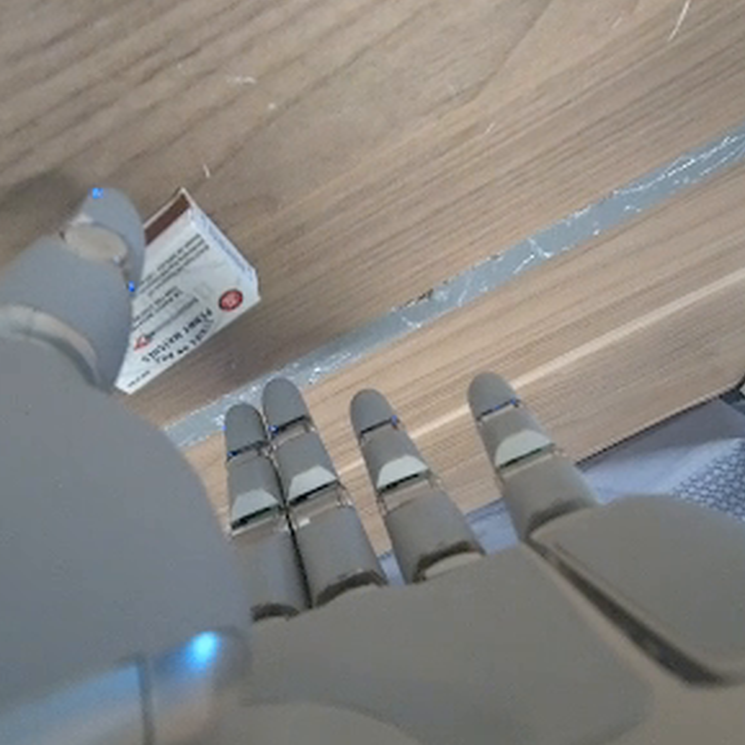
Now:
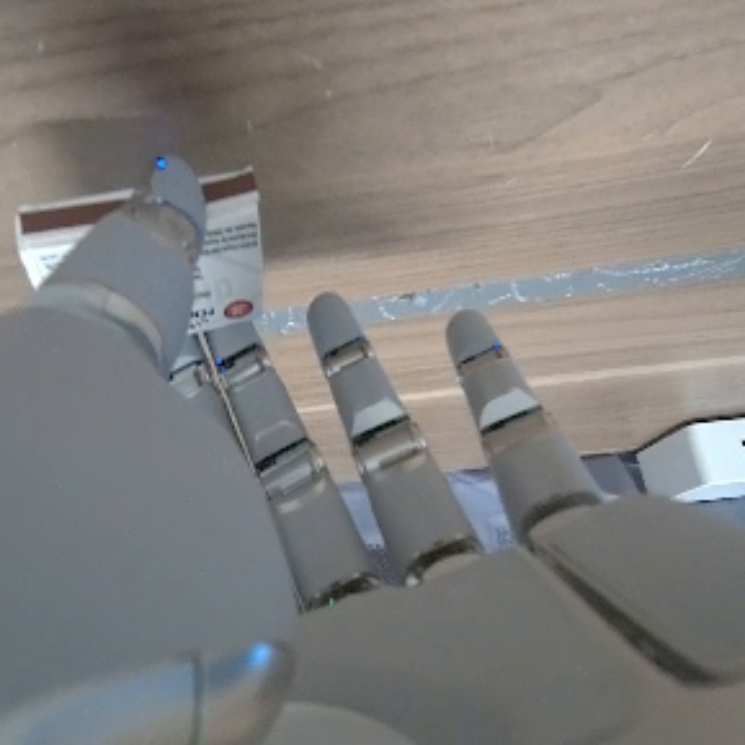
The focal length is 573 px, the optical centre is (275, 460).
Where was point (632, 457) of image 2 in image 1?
[737, 393]
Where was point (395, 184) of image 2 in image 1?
[370, 178]
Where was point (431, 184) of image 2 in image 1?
[407, 163]
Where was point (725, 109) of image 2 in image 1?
out of view
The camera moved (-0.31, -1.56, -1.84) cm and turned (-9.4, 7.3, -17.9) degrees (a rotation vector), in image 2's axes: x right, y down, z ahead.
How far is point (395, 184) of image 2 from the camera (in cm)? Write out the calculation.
Same point in image 1: (370, 178)
Lens distortion: small, but non-square pixels can throw off triangulation
Depth ≈ 17.9 cm
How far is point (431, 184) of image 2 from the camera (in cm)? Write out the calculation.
Same point in image 1: (407, 163)
Lens distortion: small, but non-square pixels can throw off triangulation
Depth ≈ 18.1 cm
